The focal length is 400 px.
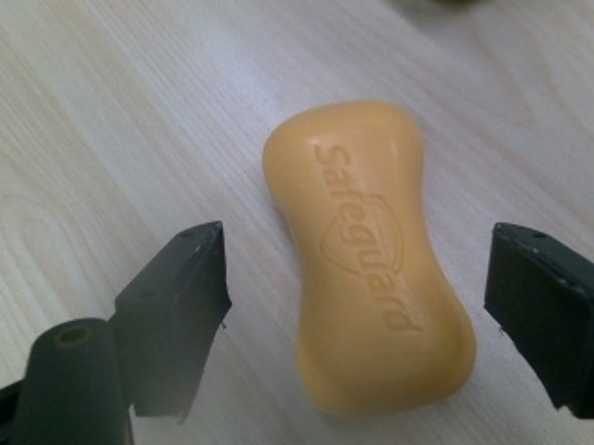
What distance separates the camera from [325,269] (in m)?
0.11

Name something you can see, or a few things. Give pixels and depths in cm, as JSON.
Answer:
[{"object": "pale wooden tabletop", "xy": [47, 139], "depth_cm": 16.2}]

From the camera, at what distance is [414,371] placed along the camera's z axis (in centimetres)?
10.3

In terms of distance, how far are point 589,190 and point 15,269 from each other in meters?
0.21

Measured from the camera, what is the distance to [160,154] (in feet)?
0.51

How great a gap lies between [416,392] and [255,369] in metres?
0.05

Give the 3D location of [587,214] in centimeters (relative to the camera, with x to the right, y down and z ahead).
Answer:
(10.0, -0.3, 13.3)

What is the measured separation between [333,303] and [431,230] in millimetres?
50

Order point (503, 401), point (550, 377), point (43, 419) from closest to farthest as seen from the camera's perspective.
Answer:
1. point (43, 419)
2. point (550, 377)
3. point (503, 401)

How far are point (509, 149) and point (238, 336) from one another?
116 millimetres

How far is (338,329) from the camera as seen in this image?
0.350 feet

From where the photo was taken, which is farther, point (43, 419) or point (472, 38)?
point (472, 38)

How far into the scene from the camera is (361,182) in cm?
11.5

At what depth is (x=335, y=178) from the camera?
116 mm

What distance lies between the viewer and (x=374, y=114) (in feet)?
0.40

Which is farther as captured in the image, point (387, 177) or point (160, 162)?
point (160, 162)

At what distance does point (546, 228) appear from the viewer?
0.13 m

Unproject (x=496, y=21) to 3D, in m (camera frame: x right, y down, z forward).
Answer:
(0.078, -0.079, 0.152)
